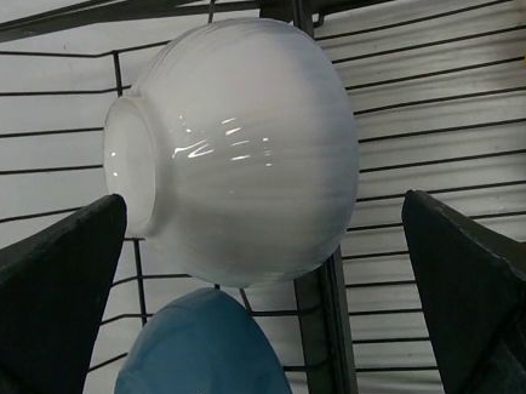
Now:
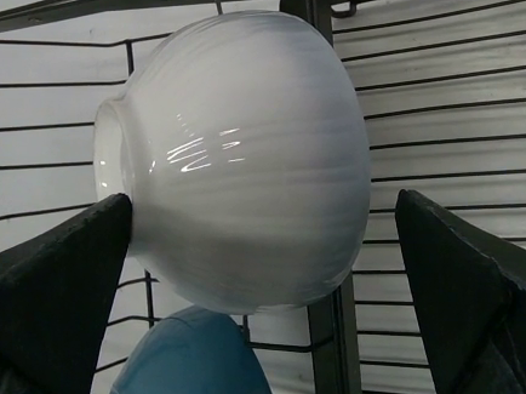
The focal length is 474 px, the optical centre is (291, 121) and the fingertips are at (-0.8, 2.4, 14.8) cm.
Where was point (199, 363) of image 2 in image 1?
[207, 336]
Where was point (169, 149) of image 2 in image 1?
[188, 137]
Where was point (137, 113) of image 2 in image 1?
[156, 106]
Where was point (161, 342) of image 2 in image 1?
[167, 326]
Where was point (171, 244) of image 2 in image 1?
[186, 226]
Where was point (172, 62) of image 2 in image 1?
[182, 62]
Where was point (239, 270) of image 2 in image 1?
[245, 248]
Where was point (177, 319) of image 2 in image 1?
[176, 306]
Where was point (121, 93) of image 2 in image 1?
[135, 91]
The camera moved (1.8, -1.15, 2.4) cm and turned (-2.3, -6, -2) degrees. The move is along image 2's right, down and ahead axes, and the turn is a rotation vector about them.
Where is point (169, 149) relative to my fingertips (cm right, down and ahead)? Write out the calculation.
Same point in image 1: (188, 137)
Lens distortion: small
Corrected for the turn = (188, 137) rotated by (2.3, 6, 2) degrees = (239, 115)
Disparity in x = 239 - 169 = 70 px
Pixels from centre = 239 - 291 = -52 px
Depth = (focal length * move right - pixels from centre * move ahead) / disparity = (474 * 1.8 - (-52) * 2.4) / 70 = (853.2 - (-124.8)) / 70 = 978 / 70 = 14.0 cm
Right of the camera = (x - centre x) * depth / focal length = (169 - 291) * 14.0 / 474 = -3.6 cm
Down from the camera = (y - centre y) * depth / focal length = (149 - 121) * 14.0 / 474 = 0.8 cm
From the fingertips = (right, down, depth) - fingertips = (-3.6, 0.8, 14.0) - (-0.8, 2.4, 14.8) = (-2.8, -1.6, -0.8) cm
Would closing now pinch that exact spot? maybe
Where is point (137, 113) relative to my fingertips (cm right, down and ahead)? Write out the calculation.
Same point in image 1: (156, 106)
Lens distortion: small
Corrected for the turn = (156, 106) rotated by (2.3, 6, 2) degrees = (209, 84)
Disparity in x = 209 - 137 = 72 px
Pixels from centre = 209 - 291 = -82 px
Depth = (focal length * move right - pixels from centre * move ahead) / disparity = (474 * 1.8 - (-82) * 2.4) / 72 = (853.2 - (-196.8)) / 72 = 1050 / 72 = 14.6 cm
Right of the camera = (x - centre x) * depth / focal length = (137 - 291) * 14.6 / 474 = -4.7 cm
Down from the camera = (y - centre y) * depth / focal length = (113 - 121) * 14.6 / 474 = -0.2 cm
From the fingertips = (right, down, depth) - fingertips = (-4.7, -0.2, 14.6) - (-0.8, 2.4, 14.8) = (-3.9, -2.6, -0.2) cm
Would closing now pinch that exact spot? no
